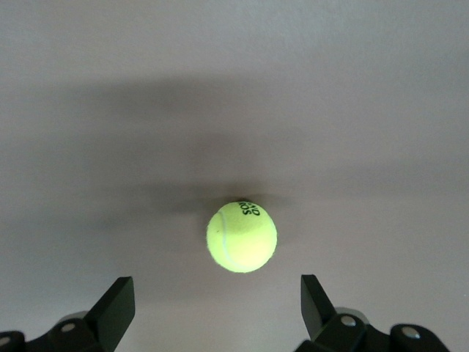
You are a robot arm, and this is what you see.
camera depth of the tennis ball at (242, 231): 25.9 cm
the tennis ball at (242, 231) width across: 6.7 cm
